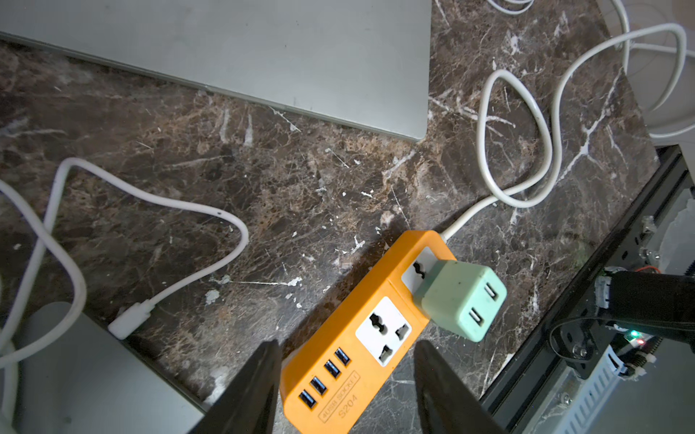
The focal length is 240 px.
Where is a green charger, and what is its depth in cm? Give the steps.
Location: (459, 294)
Opposite edges: (442, 327), (477, 264)
Size in the image = √((477 − 442)² + (327 − 264)²) = 72 px
True size ≈ 4.4 cm
Depth = focal length × true size / size in the image = 240 × 4.4 / 72 = 14.7 cm
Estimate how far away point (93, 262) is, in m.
0.147
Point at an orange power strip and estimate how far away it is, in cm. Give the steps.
Location: (341, 366)
Opposite edges: (336, 308), (402, 357)
Size in the image = √((402 − 336)² + (357 − 308)²) = 82 px
True size ≈ 5.8 cm
Depth = focal length × true size / size in the image = 240 × 5.8 / 82 = 17.0 cm
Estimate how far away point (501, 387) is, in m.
0.243
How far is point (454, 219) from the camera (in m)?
0.242
